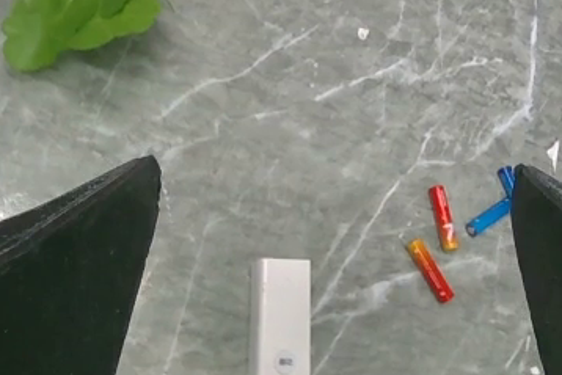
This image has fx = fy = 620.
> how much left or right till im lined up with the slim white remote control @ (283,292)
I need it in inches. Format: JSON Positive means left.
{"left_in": 1.4}
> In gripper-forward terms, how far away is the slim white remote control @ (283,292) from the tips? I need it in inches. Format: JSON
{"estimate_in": 2.1}
